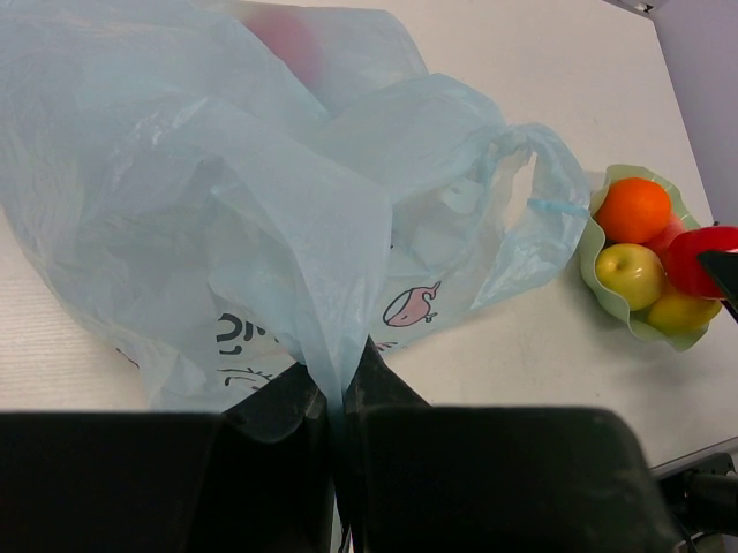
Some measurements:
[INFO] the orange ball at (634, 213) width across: 7.0 cm.
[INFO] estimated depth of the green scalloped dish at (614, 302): 48.8 cm.
